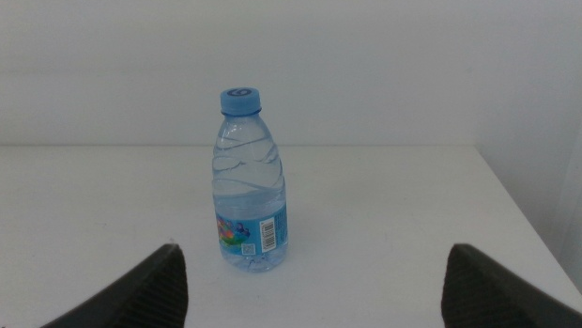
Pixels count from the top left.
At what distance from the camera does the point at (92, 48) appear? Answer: 60.1 centimeters
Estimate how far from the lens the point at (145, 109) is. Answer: 63.9 centimeters
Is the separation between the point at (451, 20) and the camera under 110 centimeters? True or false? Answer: true
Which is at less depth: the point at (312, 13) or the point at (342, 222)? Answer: the point at (342, 222)
